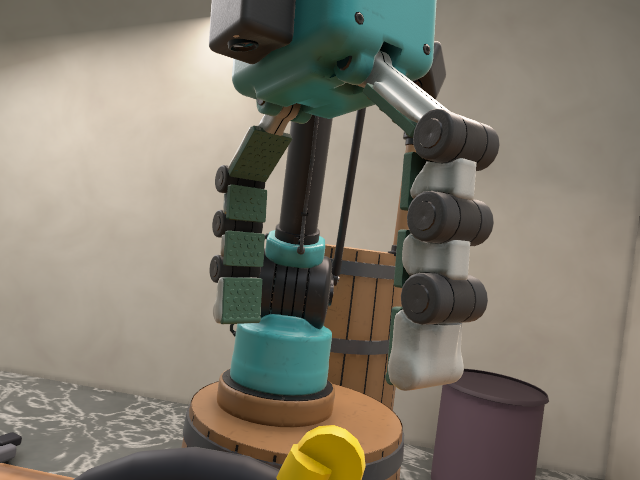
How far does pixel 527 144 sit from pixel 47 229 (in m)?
2.776

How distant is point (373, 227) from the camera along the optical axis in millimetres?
2606

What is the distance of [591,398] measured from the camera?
8.061 feet

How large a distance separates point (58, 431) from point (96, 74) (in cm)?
196.7

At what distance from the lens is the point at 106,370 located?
109.45 inches

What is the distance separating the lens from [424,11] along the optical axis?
0.590 feet

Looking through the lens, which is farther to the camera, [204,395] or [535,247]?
[535,247]

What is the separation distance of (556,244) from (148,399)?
7.861ft

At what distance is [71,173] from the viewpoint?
9.272 feet

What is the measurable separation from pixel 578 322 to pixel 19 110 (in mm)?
3403

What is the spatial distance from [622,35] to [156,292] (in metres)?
2.872

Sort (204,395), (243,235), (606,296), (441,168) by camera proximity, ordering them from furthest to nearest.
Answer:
(606,296)
(204,395)
(243,235)
(441,168)

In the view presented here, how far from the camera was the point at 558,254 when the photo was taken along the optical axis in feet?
8.162

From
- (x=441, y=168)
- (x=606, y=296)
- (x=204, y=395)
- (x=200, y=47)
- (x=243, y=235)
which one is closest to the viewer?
(x=441, y=168)

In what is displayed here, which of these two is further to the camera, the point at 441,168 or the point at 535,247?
the point at 535,247

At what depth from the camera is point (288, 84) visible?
18.9 centimetres

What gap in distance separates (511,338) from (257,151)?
2561mm

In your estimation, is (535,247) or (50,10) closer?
(535,247)

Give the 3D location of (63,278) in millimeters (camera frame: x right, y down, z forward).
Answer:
(-1520, 228, 2822)

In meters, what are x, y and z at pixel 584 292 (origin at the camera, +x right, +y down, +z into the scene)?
(1.372, 0.272, 2.469)

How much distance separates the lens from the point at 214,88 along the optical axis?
8.949ft

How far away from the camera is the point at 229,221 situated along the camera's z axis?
0.816ft

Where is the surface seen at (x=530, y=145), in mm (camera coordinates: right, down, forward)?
(1111, -499, 2513)
